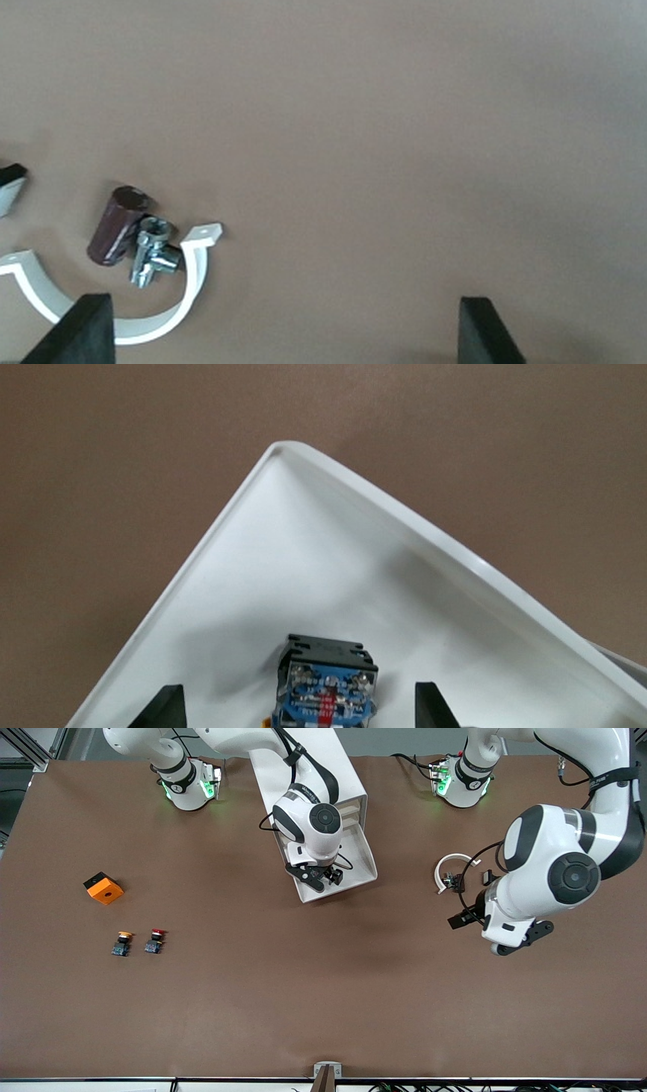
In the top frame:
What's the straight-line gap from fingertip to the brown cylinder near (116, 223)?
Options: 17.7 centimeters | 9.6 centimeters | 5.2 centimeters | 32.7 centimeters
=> 32.7 centimeters
